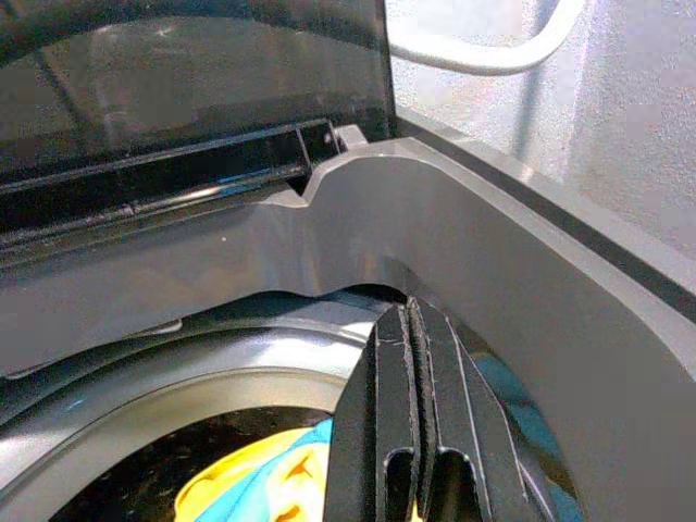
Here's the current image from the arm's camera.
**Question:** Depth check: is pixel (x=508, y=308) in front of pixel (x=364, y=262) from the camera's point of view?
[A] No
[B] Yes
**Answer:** B

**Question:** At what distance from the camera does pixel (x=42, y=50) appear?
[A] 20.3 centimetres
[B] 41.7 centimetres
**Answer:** A

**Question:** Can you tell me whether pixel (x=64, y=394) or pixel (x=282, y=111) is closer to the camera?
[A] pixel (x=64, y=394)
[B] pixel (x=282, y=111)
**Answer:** B

